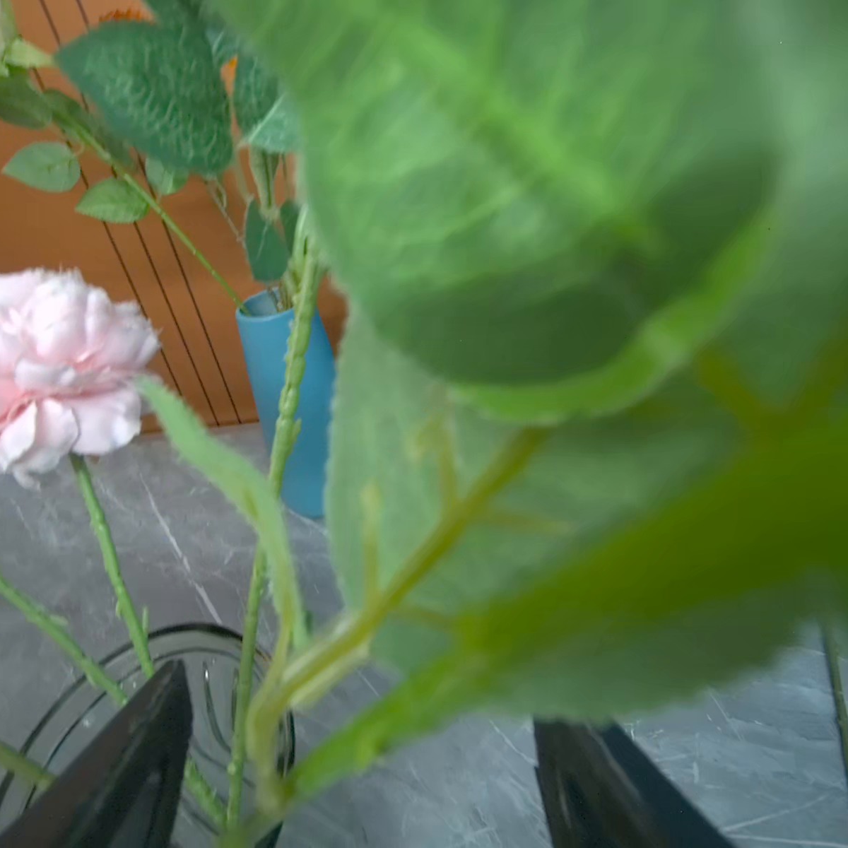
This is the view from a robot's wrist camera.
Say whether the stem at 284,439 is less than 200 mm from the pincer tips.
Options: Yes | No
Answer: Yes
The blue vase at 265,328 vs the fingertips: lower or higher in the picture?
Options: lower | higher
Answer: higher
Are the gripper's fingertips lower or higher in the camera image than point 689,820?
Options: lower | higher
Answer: higher
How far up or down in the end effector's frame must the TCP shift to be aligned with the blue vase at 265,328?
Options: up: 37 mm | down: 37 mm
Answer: down: 37 mm
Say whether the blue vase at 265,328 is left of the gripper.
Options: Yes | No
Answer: Yes
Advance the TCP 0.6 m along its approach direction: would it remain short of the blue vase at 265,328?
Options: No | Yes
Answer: No
